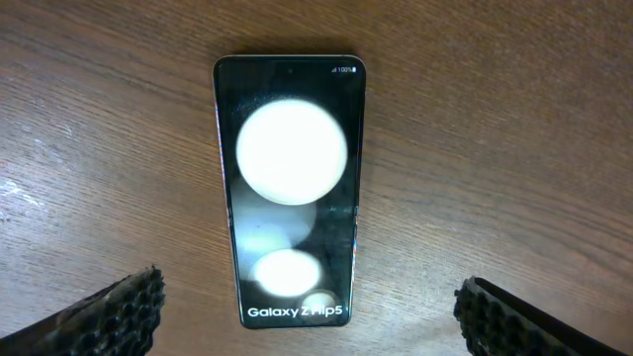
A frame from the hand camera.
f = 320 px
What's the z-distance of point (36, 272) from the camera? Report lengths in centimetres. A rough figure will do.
around 19 centimetres
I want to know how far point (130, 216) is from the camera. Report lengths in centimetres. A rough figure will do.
around 18 centimetres
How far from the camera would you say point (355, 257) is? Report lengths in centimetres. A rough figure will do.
around 19 centimetres
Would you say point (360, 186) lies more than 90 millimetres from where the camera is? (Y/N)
Y
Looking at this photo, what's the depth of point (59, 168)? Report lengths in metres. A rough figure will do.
around 0.17 metres
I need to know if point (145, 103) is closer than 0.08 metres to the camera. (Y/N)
N
